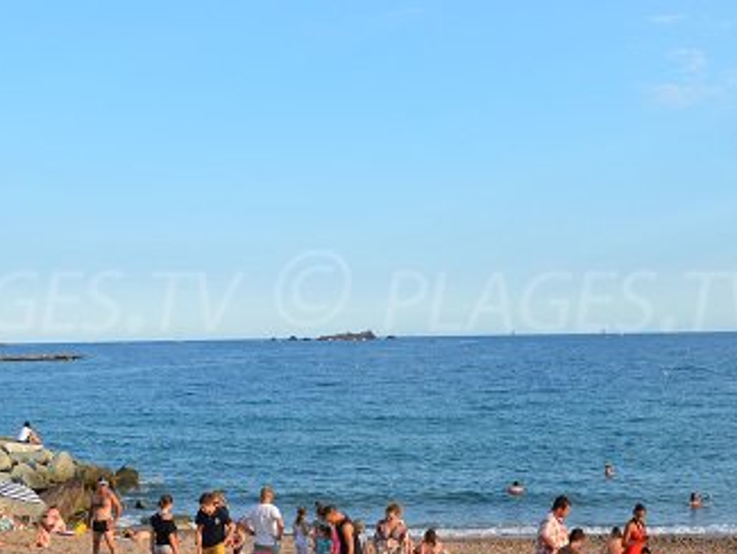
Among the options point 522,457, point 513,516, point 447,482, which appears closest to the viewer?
point 513,516

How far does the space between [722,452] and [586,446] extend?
5687 mm

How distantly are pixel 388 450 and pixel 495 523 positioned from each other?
14.7m

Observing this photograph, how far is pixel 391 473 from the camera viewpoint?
3429 centimetres

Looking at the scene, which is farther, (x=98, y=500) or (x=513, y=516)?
(x=513, y=516)

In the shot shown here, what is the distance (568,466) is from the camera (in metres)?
35.2

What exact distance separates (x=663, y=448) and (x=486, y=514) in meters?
15.4

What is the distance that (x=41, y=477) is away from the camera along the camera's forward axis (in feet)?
93.8

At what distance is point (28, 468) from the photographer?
1122 inches

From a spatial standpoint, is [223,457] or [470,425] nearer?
[223,457]

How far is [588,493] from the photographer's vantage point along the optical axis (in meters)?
29.9

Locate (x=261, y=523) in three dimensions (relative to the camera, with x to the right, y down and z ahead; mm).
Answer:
(-1423, 3294, 12815)

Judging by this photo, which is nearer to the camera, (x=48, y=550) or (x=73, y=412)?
(x=48, y=550)

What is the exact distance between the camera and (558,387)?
76.9 meters

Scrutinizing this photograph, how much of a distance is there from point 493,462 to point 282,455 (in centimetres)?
886

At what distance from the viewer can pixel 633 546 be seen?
526 inches

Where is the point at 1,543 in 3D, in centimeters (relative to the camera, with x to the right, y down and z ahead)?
(-656, 477, 1715)

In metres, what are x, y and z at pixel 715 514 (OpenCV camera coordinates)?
(9.50, 6.50, 26.16)

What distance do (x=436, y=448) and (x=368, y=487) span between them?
31.1ft

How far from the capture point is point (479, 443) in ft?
137

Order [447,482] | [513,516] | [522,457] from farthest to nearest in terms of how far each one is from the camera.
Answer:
[522,457], [447,482], [513,516]

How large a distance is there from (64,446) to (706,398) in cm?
4033

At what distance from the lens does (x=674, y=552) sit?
63.2ft
